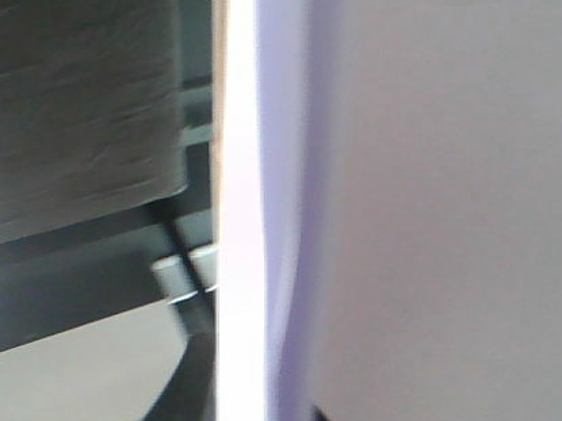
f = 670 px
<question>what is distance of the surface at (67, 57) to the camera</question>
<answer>approximately 0.863 meters</answer>
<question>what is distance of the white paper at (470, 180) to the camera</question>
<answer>approximately 0.286 meters</answer>
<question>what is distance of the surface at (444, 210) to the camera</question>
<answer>approximately 0.294 meters</answer>
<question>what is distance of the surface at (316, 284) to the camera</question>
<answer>approximately 0.287 meters</answer>
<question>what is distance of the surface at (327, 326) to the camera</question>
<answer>approximately 0.314 meters</answer>
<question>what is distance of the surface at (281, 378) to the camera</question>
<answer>approximately 0.109 meters</answer>
